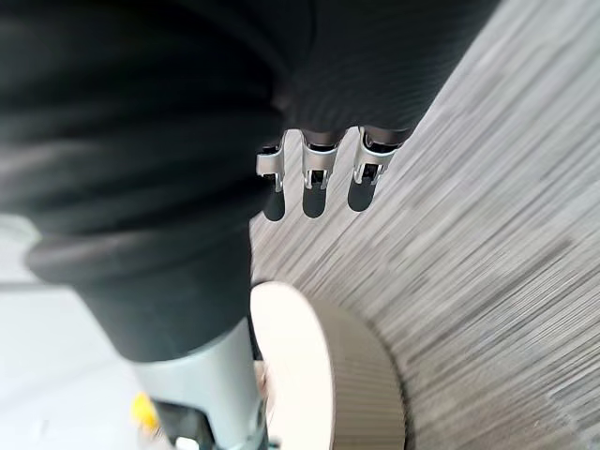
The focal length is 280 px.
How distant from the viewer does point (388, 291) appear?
0.813m

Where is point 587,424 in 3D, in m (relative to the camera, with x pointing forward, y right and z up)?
(0.427, 0.461, -0.293)

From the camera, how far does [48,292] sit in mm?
1028

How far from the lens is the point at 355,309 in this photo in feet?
2.912

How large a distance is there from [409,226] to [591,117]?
0.432 m

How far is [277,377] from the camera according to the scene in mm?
644

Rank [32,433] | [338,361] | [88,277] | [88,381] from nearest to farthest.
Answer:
[88,277] < [338,361] < [32,433] < [88,381]

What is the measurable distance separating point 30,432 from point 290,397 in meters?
0.721

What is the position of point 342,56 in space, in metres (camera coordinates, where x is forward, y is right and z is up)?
(0.060, 0.011, 0.038)

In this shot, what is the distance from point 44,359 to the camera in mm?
871

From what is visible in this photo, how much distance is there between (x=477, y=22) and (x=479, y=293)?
69.0cm

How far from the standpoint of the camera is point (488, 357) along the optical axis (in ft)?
1.865

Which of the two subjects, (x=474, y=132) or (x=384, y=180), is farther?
(x=384, y=180)

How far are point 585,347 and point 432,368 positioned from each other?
0.905 feet

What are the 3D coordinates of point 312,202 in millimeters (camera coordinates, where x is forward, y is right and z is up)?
(182, 13, 22)

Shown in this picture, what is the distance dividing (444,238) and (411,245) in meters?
0.095

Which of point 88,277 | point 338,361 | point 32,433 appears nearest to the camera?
point 88,277

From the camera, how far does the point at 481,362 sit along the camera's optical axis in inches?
22.70

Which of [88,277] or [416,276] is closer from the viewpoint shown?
[88,277]

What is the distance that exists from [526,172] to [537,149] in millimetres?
57

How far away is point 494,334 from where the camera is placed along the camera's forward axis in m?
0.574

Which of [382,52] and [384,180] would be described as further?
[384,180]

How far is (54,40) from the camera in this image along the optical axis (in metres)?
0.036
